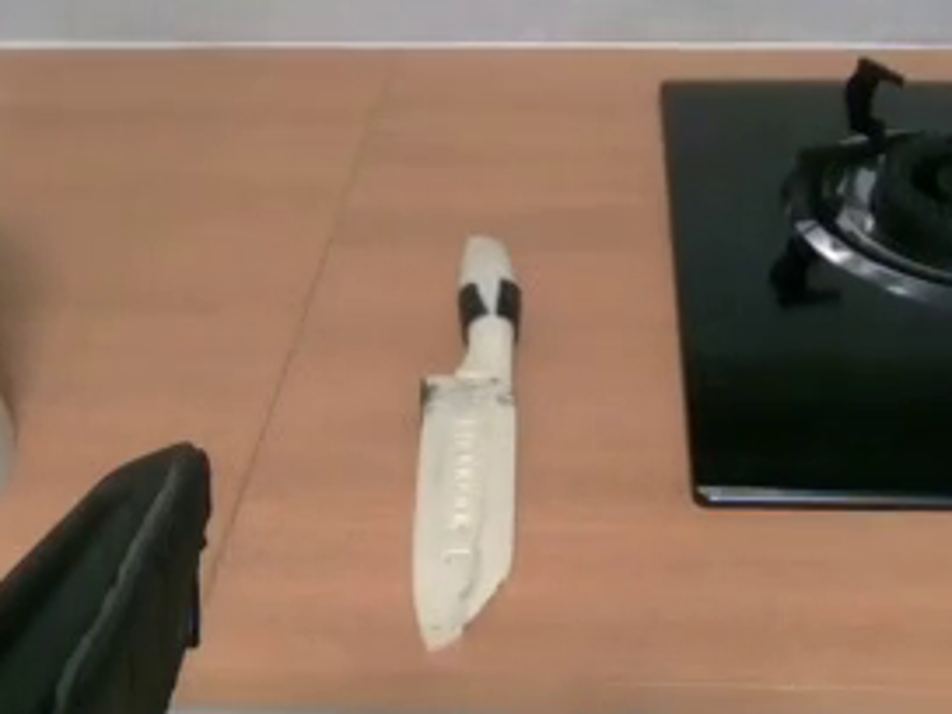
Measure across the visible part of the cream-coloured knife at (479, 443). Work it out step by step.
Actual size ≈ 4.2 cm
Edges: (417, 440), (515, 446)
Size in the image = sqrt((515 - 417)^2 + (446 - 440)^2) = 98 px
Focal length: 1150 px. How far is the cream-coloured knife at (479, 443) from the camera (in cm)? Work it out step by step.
Distance = focal length * actual size / size in the image = 1150 * 4.2 / 98 = 49.3 cm
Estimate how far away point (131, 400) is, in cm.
53.3
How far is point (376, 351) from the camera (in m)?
0.561
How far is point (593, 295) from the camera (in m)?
0.593
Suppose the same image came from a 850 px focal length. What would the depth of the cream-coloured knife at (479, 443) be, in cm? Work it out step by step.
Distance = focal length * actual size / size in the image = 850 * 4.2 / 98 = 36.4 cm
